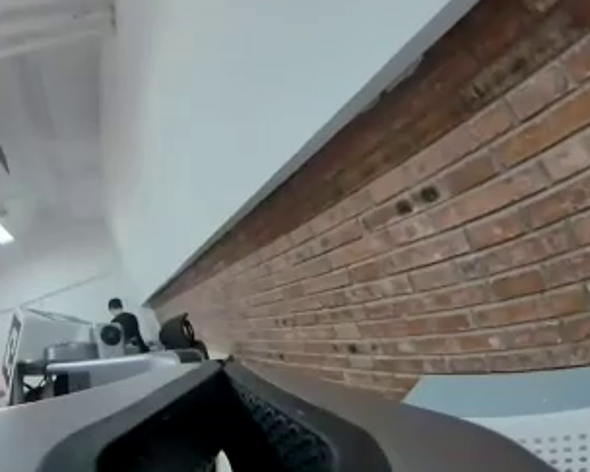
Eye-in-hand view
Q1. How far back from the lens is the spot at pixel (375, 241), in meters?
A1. 0.807 m.

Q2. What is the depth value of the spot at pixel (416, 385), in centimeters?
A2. 76.7 cm.

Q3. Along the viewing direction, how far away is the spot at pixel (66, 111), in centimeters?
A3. 184.0 cm.

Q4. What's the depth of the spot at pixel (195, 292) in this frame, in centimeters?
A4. 198.3 cm.

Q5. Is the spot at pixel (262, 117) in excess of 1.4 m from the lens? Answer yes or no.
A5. No.

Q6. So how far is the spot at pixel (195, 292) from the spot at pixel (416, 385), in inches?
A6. 62.9 in.

